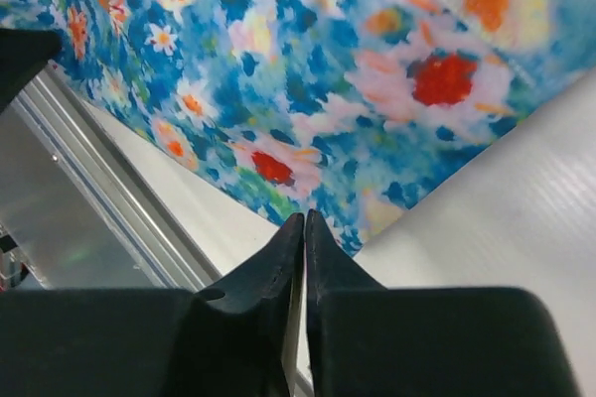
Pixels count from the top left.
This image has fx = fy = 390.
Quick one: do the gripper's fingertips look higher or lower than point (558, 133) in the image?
Lower

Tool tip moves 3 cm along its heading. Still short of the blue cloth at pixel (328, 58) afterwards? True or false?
True

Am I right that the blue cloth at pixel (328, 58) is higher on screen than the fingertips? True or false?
True

